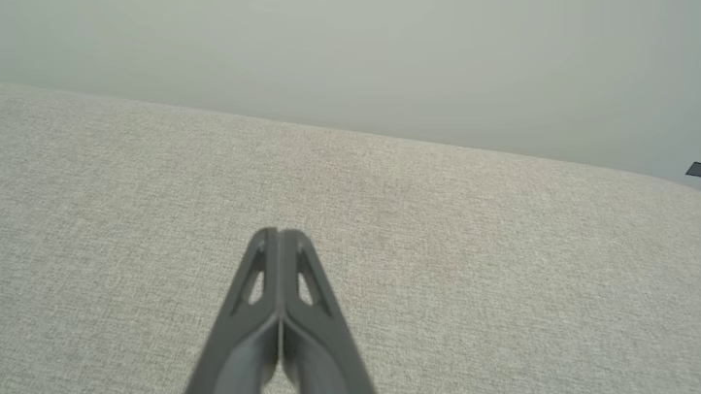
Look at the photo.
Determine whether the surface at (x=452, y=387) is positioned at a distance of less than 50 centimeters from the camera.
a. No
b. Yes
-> b
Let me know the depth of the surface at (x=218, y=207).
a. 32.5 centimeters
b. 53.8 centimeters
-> a
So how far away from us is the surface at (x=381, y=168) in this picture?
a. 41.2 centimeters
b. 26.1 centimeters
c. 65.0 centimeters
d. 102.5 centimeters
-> a
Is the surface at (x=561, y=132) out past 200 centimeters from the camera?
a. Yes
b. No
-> b
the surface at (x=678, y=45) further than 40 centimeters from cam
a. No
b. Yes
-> b
